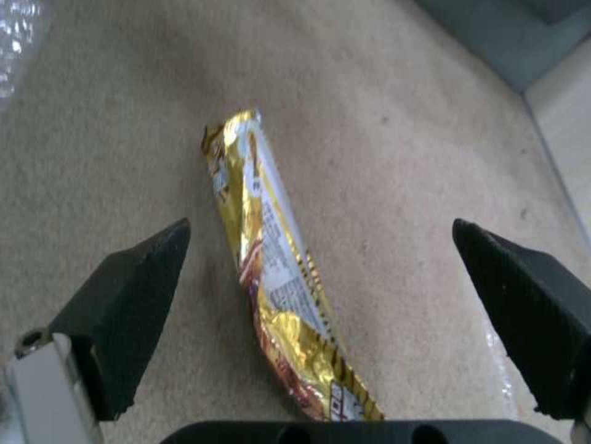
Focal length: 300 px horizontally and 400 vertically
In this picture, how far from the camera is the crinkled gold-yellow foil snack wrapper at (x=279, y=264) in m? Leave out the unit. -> 0.195
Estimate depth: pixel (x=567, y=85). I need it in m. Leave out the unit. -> 0.669
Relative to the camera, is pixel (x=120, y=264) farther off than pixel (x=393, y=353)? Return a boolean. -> False
